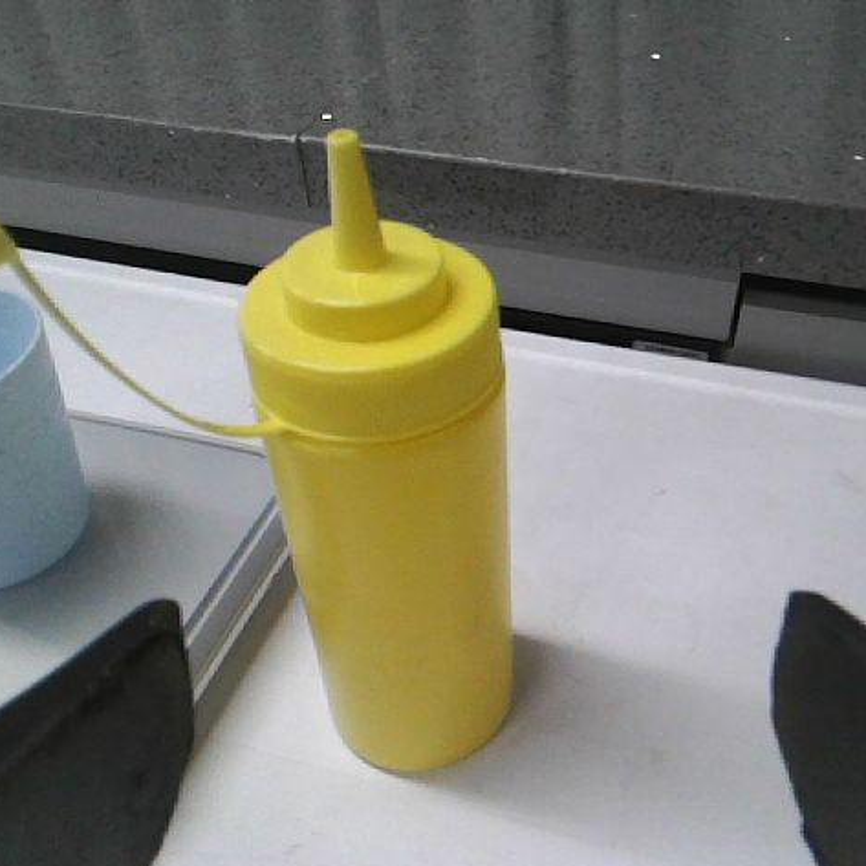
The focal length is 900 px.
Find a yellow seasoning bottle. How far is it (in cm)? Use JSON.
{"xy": [370, 324], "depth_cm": 19.2}
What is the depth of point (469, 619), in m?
0.247
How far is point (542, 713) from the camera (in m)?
0.306
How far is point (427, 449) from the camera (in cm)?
20.2
